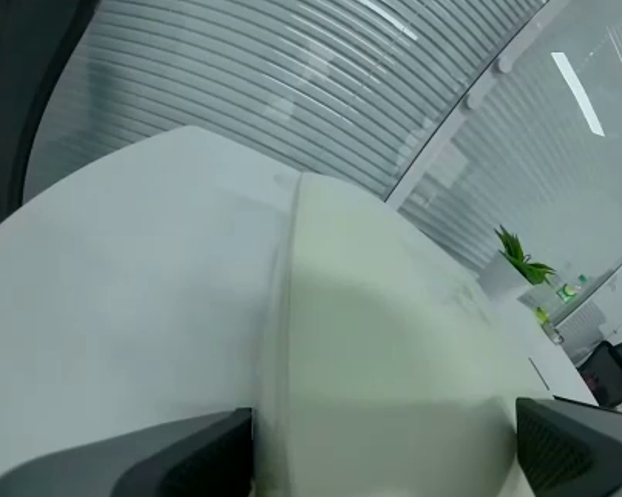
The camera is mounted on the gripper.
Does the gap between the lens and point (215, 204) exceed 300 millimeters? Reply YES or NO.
NO
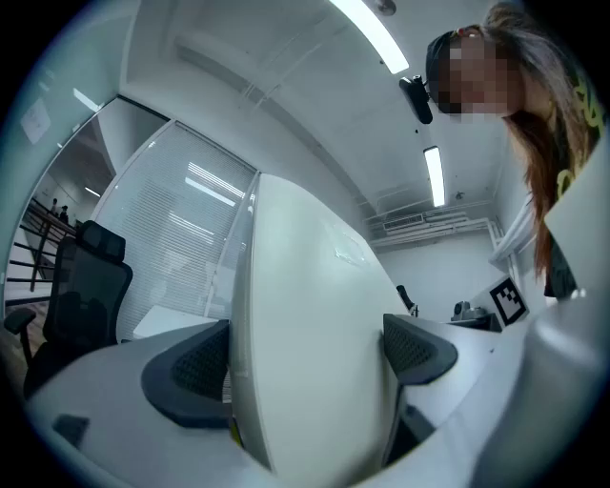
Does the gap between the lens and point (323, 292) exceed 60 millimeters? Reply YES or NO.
YES
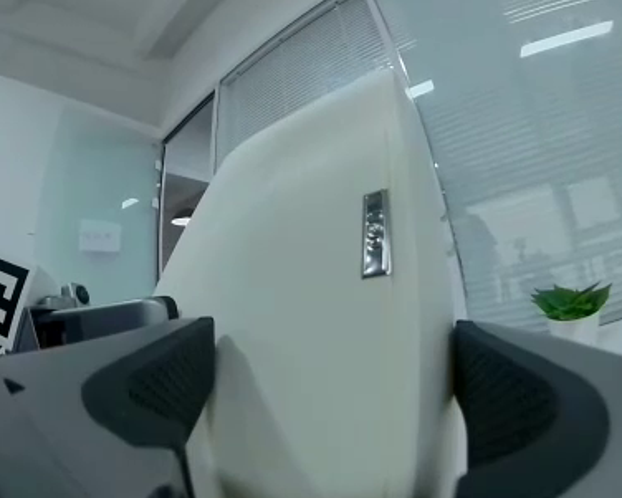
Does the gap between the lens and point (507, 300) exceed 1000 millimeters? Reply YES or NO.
NO
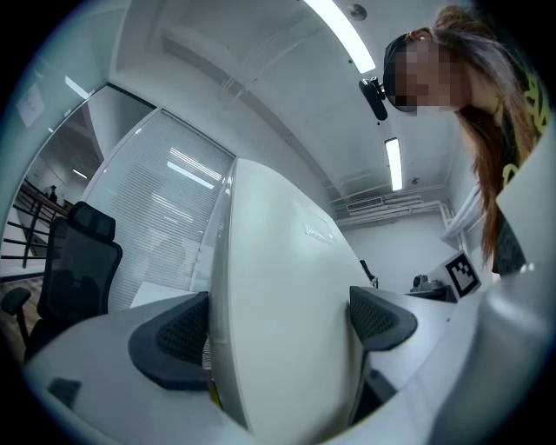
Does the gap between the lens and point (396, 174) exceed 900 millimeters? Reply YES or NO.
YES
